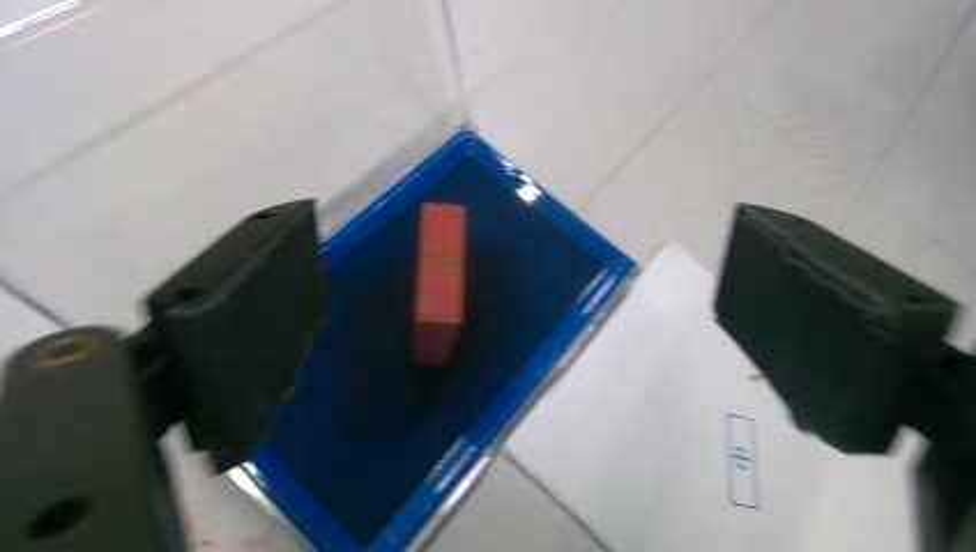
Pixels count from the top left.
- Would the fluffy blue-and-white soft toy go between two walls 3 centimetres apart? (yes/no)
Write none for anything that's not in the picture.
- none
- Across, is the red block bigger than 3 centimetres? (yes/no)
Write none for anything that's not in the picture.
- No
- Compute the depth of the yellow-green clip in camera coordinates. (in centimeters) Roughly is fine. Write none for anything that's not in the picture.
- none
